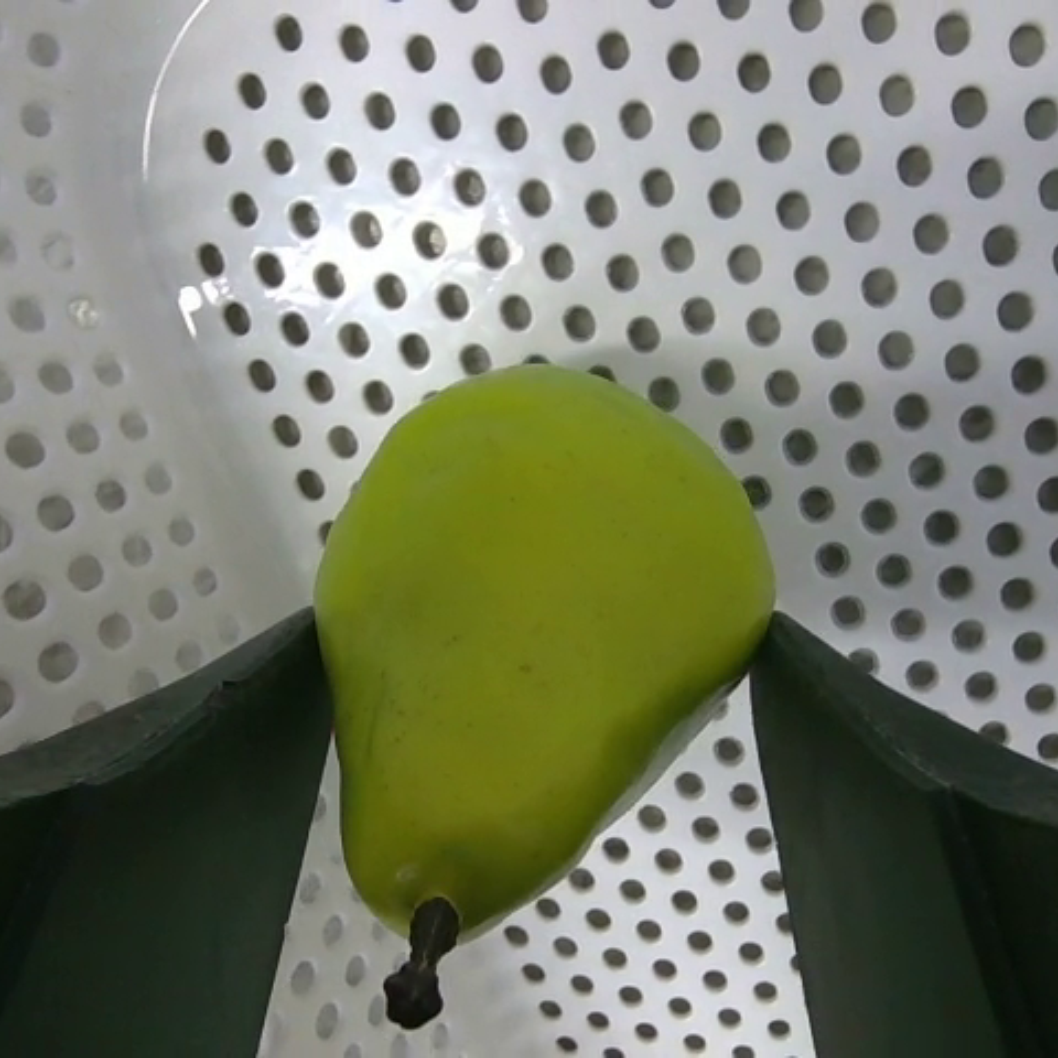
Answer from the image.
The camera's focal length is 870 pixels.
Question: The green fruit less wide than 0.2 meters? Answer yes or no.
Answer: Yes.

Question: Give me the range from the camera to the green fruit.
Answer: I'd estimate 0.115 meters.

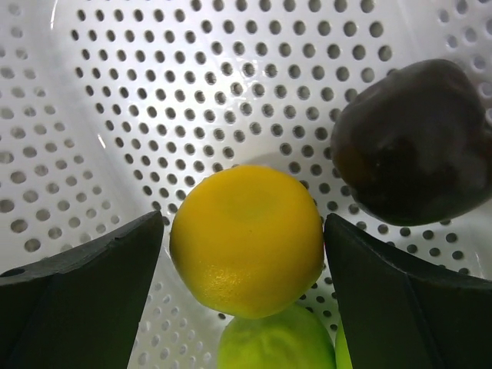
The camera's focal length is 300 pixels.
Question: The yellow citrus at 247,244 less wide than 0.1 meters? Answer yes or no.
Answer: Yes.

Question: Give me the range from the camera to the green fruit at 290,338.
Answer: I'd estimate 0.160 meters.

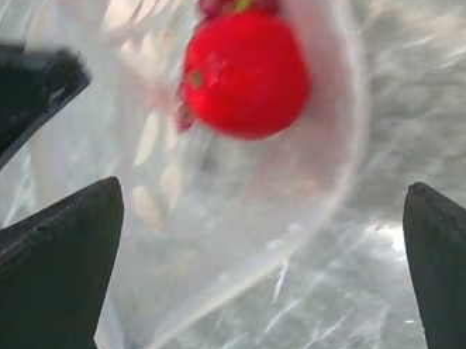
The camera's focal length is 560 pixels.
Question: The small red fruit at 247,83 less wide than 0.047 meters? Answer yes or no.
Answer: No.

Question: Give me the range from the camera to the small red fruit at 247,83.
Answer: I'd estimate 0.316 meters.

